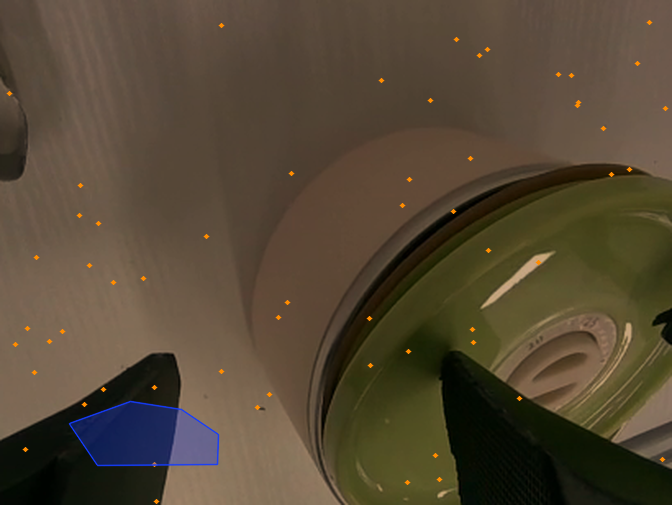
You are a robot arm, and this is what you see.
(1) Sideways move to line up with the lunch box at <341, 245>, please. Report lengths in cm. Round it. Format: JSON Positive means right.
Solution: {"right_cm": 1}
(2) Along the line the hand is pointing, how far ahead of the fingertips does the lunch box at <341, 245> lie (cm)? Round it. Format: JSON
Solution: {"estimate_cm": 3}
